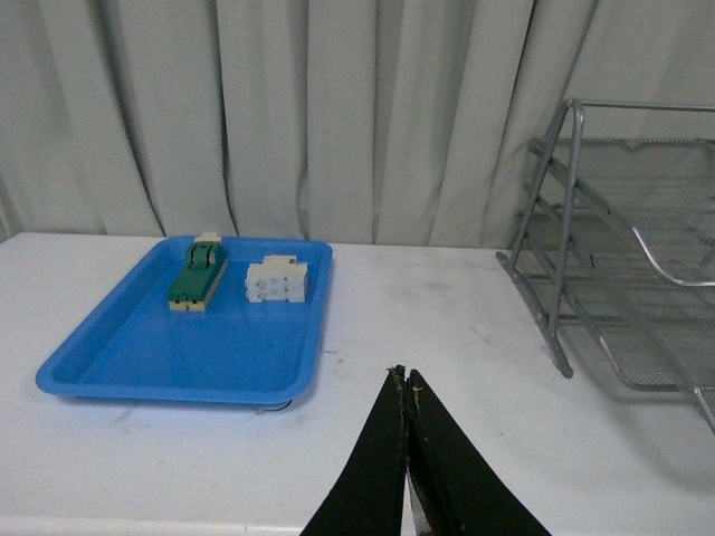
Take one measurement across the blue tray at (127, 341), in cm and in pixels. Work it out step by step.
Actual span ~ 25.5 cm
Edges: (90, 314), (321, 324)
Apparent span = sqrt((321 - 90)**2 + (324 - 314)**2) = 231 px
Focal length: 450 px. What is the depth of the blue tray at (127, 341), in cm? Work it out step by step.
Distance = focal length * actual span / apparent span = 450 * 25.5 / 231 = 49.7 cm
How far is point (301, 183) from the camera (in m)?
0.658
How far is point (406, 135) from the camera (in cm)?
61.3
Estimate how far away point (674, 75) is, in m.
0.570
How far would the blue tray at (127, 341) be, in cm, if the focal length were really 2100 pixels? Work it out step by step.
Distance = focal length * actual span / apparent span = 2100 * 25.5 / 231 = 231.8 cm
